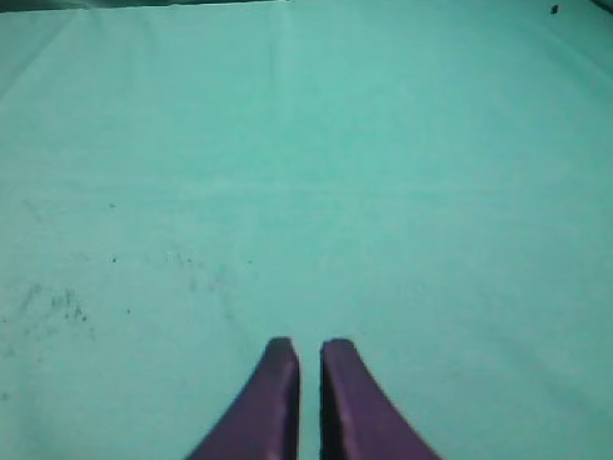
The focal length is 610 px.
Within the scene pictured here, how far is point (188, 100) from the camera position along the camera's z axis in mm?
489

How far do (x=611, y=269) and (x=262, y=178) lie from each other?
21.0cm

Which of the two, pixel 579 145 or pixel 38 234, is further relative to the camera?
pixel 579 145

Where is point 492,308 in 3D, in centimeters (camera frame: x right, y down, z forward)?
(9.2, 3.8, 30.5)

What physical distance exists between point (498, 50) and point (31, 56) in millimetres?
426

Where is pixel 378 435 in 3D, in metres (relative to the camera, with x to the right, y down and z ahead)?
(0.009, 0.027, 0.082)

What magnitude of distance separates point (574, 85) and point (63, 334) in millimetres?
402

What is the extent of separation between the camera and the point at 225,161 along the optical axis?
418mm

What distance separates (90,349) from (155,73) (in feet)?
0.99

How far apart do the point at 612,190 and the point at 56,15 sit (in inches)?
22.42

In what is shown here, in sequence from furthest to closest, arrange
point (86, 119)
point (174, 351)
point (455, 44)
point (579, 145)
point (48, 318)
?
point (455, 44)
point (86, 119)
point (579, 145)
point (48, 318)
point (174, 351)

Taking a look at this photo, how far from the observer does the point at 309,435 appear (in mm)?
257

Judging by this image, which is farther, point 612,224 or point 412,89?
point 412,89

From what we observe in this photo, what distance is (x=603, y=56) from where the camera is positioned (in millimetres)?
509

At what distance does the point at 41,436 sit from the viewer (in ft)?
0.87

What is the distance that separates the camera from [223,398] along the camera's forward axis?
274 millimetres

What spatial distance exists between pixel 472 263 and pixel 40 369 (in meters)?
0.22

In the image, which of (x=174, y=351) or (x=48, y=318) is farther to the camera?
(x=48, y=318)

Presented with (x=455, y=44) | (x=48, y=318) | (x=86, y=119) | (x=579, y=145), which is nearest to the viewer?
(x=48, y=318)

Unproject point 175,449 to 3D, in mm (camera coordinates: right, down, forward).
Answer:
(-53, 89, 257)

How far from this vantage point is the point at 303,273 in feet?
1.08

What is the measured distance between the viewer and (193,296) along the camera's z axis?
1.056 feet

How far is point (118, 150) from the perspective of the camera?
43.6cm
